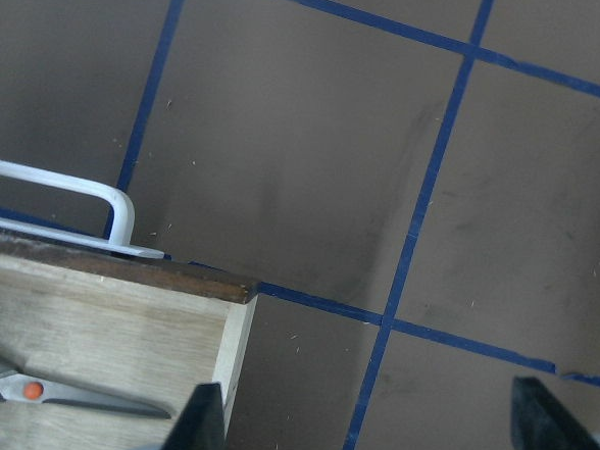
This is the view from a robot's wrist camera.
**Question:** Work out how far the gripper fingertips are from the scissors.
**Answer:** 231 mm

